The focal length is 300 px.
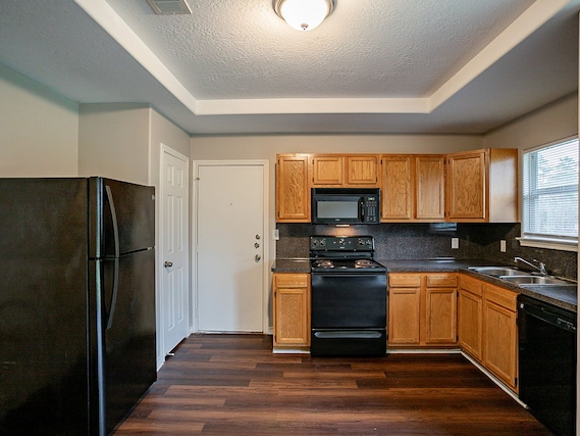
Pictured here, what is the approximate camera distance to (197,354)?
10.0 feet

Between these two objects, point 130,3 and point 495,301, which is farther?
point 495,301

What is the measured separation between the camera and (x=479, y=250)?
3.52 m

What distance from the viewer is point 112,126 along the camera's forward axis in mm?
2674

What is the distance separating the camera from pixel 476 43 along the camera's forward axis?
1975mm

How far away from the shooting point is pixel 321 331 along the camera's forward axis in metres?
2.96

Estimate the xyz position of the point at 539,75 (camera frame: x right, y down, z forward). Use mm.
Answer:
(1769, -1011, 2113)

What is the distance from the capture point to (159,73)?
7.29 feet

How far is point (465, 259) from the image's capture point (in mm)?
3542

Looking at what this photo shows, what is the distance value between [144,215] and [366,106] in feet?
7.22

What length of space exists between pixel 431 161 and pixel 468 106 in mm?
681

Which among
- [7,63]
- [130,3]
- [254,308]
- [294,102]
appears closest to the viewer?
[130,3]

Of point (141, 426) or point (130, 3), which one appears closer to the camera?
point (130, 3)

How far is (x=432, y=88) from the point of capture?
105 inches

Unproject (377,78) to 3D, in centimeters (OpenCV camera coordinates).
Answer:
(72, -114, 246)

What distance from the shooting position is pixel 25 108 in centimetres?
221

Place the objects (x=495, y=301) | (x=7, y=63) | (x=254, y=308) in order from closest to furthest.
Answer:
(x=7, y=63), (x=495, y=301), (x=254, y=308)

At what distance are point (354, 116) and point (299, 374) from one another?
8.13 ft

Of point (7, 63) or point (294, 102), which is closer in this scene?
point (7, 63)

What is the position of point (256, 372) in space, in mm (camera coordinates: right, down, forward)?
(-301, 1387, 2714)

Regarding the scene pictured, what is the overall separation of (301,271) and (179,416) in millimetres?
1532

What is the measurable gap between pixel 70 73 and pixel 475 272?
11.9ft

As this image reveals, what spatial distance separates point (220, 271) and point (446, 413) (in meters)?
2.56
